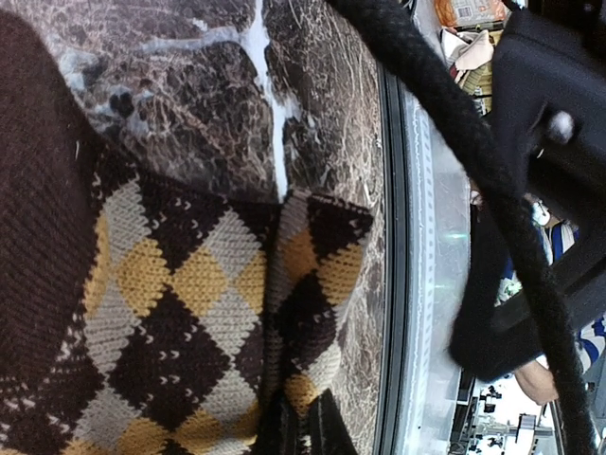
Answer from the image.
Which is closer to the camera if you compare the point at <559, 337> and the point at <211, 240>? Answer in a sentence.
Of the two, the point at <559, 337> and the point at <211, 240>, the one nearest the camera is the point at <559, 337>.
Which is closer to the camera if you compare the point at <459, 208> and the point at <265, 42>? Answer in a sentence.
Of the two, the point at <459, 208> and the point at <265, 42>, the one nearest the camera is the point at <265, 42>.
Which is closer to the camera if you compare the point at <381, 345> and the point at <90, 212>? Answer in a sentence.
Of the two, the point at <381, 345> and the point at <90, 212>, the one nearest the camera is the point at <90, 212>.
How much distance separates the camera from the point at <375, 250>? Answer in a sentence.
The camera sees the point at <375, 250> at a depth of 17.1 centimeters.
